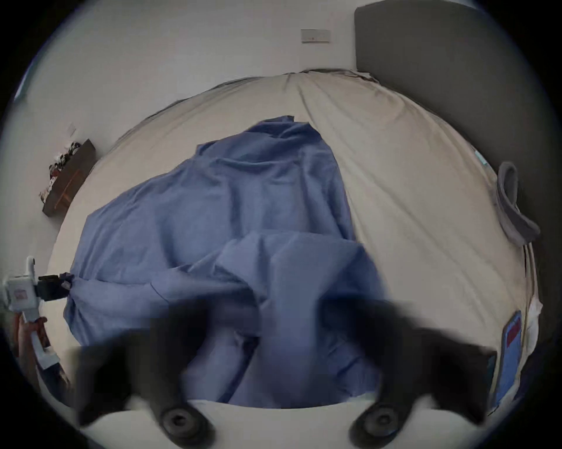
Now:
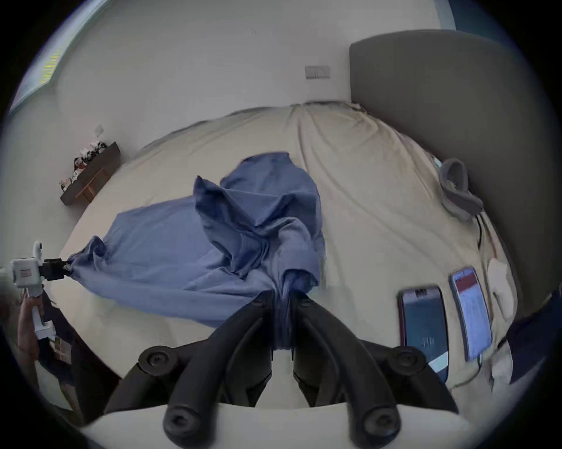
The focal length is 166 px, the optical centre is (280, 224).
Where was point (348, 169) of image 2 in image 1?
[389, 156]
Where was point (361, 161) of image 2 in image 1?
[399, 143]
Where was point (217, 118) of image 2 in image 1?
[198, 94]
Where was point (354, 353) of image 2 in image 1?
on the gripper
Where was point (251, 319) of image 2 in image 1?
on the gripper
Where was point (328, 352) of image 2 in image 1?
on the gripper
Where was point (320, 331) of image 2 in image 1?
on the gripper
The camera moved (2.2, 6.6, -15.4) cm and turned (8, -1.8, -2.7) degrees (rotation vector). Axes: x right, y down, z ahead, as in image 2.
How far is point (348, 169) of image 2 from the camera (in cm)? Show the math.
Match in image 1: (389, 156)
Lens distortion: too large to triangulate
Depth: about 38.9 cm
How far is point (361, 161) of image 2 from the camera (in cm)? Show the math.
Match in image 1: (399, 143)
Lens distortion: too large to triangulate
Depth: about 41.1 cm
